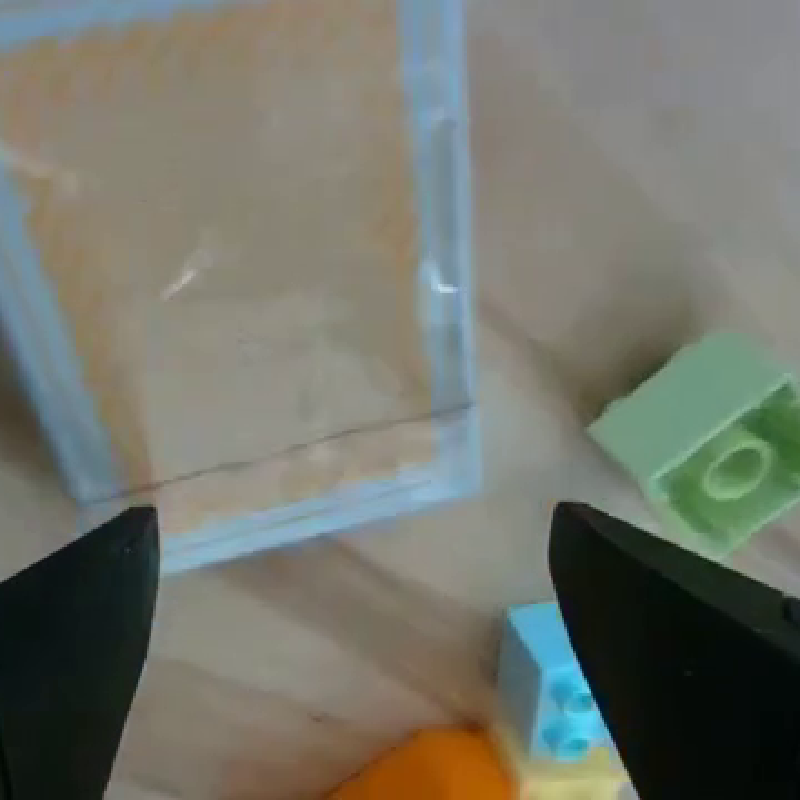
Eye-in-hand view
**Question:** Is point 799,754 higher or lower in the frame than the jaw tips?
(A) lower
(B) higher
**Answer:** A

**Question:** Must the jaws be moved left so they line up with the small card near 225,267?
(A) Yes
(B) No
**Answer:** A

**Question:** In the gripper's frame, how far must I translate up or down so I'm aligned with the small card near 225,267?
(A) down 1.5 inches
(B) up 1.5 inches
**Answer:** B

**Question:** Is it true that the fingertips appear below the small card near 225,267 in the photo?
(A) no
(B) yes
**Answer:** B

